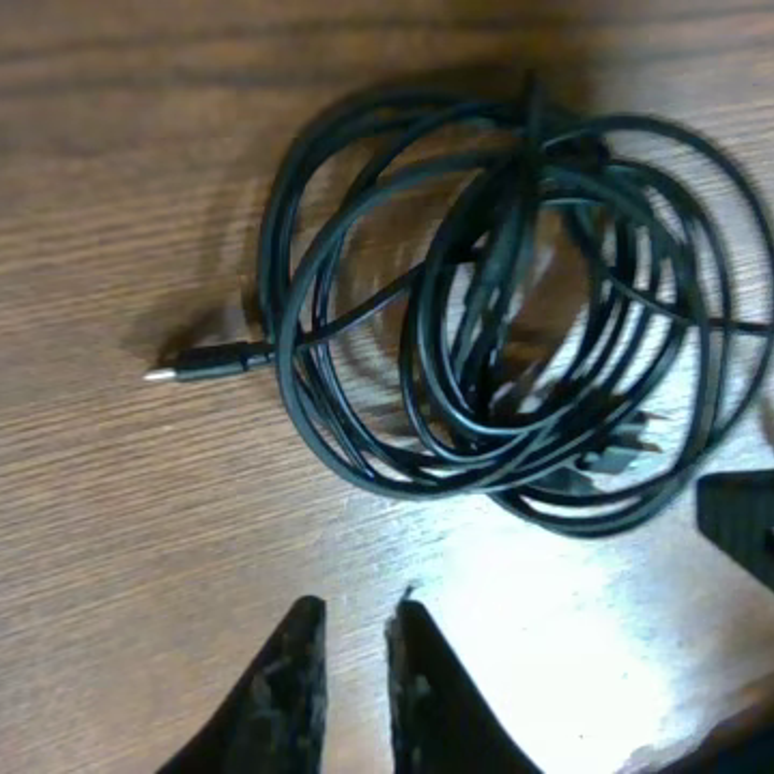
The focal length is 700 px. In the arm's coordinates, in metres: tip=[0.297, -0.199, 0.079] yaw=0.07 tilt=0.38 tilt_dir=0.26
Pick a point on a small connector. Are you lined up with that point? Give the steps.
Small connector: pixel (218, 362)
Going straight down, the gripper lands at: (241, 396)
Gap right in the image: about -0.005 m
Gap up in the image: about 0.011 m
Image right, in the arm's axes = (cos(yaw), sin(yaw)) = (cos(0.07), sin(0.07)) = (0.998, 0.070)
Image up, in the arm's axes = (-sin(yaw), cos(yaw)) = (-0.070, 0.998)
Move = gap right * image right + gap up * image up = -0.005 * (0.998, 0.070) + 0.011 * (-0.070, 0.998) = (-0.006, 0.011) m
Target = tip + move = (0.297, -0.199) + (-0.006, 0.011) = (0.291, -0.188) m
Length of the move = sqrt((-0.006)^2 + 0.011^2) = 0.013 m
Lined up (within 0.02 m)? 0.013 < 0.02, so yes
